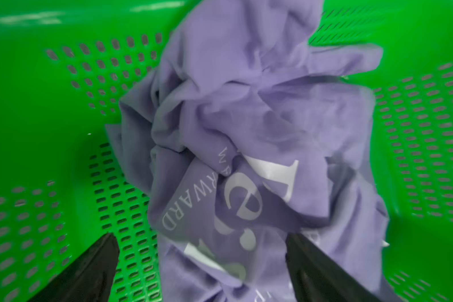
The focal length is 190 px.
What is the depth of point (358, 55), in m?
0.162
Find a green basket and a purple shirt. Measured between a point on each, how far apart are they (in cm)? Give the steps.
Green basket: pixel (17, 108), depth ≈ 9.8 cm
Purple shirt: pixel (254, 108), depth ≈ 13.3 cm
Offset across the image ≈ 13.1 cm
Depth offset = 13.3 - 9.8 = 3.5 cm
Distance = √(offset across the image² + depth offset²) = √(13.1² + 3.5²) = 13.6 cm
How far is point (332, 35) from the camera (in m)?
0.146
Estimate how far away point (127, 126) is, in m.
0.136
